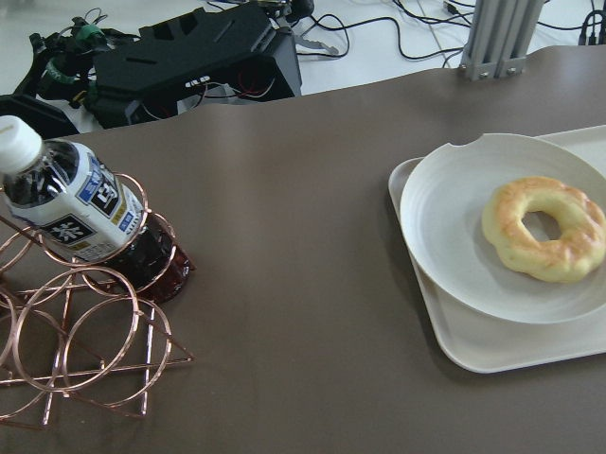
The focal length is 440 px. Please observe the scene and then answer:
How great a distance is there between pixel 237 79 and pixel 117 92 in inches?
6.51

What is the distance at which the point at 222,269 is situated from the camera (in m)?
0.433

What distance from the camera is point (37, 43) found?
0.683m

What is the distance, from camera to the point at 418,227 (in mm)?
419

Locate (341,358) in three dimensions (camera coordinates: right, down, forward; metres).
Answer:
(0.032, 0.110, 0.375)

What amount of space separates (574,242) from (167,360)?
0.366 m

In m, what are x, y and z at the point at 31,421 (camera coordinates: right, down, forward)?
(-0.234, 0.165, 0.376)

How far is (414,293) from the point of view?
397 millimetres

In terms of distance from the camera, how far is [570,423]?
331 millimetres

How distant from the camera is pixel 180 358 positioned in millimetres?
390

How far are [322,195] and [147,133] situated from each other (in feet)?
0.786

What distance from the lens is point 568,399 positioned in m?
0.340

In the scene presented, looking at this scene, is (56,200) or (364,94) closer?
(56,200)

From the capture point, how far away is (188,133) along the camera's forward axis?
1.750 ft

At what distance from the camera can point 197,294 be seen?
421 mm

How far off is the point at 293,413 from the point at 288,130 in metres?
0.311

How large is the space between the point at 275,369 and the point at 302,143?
25.5cm

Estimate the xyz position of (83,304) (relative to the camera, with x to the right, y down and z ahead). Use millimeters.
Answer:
(-215, 73, 431)

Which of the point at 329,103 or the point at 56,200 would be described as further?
the point at 329,103

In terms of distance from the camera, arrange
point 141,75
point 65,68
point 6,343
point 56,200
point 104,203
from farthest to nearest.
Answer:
1. point 65,68
2. point 141,75
3. point 6,343
4. point 104,203
5. point 56,200

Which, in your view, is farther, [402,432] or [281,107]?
[281,107]

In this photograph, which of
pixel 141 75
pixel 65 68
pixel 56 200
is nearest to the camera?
pixel 56 200

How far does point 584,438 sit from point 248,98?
0.576m
